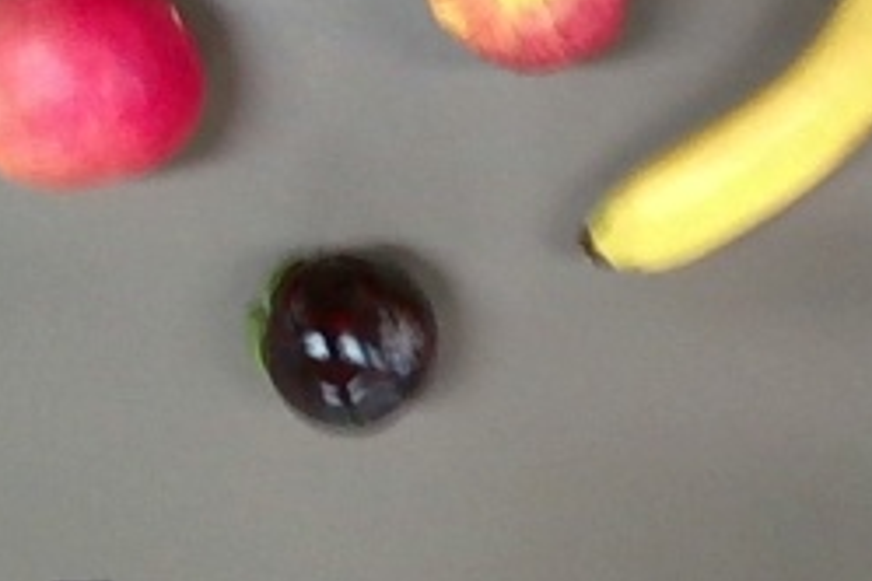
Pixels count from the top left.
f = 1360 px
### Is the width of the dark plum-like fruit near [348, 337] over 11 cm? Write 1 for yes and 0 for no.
0

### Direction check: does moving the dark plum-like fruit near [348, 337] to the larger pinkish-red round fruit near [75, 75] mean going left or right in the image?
left

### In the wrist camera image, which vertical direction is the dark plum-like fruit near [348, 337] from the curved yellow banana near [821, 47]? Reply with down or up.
down

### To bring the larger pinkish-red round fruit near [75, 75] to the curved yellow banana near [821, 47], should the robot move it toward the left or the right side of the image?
right

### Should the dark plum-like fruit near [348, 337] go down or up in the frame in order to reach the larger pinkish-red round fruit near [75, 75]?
up

